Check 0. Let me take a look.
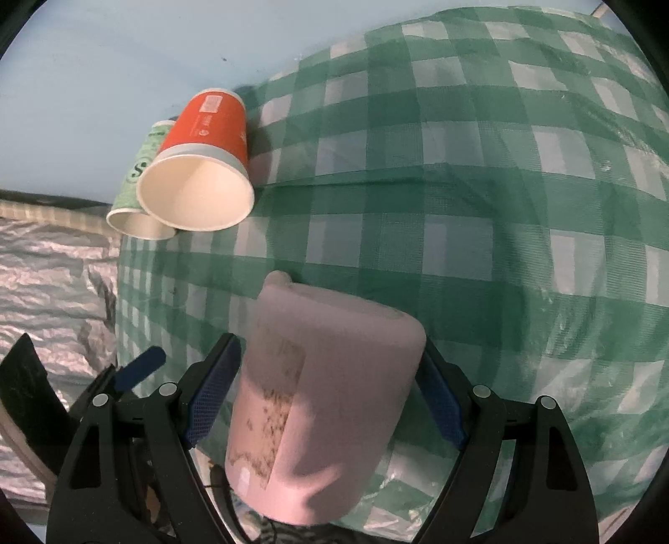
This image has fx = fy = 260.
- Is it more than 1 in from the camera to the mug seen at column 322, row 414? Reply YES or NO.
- YES
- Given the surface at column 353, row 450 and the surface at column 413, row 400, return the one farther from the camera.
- the surface at column 413, row 400
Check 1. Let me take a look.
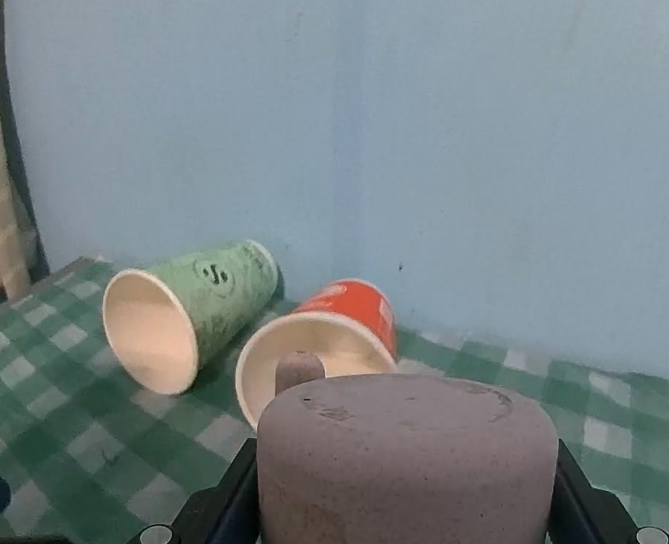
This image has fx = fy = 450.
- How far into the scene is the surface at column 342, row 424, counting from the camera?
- about 3.2 in
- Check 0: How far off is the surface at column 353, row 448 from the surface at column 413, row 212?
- about 4.4 in
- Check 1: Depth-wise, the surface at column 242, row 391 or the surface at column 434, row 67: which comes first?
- the surface at column 242, row 391
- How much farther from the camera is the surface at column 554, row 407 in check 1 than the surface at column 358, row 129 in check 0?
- 4.7 in
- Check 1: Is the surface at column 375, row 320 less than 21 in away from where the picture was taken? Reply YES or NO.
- YES
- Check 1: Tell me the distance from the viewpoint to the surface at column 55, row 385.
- about 11.5 in
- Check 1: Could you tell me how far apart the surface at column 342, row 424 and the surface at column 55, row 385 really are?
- about 12.1 in
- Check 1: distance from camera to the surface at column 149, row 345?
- about 12.1 in
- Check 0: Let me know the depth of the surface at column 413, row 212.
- about 4.9 in
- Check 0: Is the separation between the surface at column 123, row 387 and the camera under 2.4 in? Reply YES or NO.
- NO
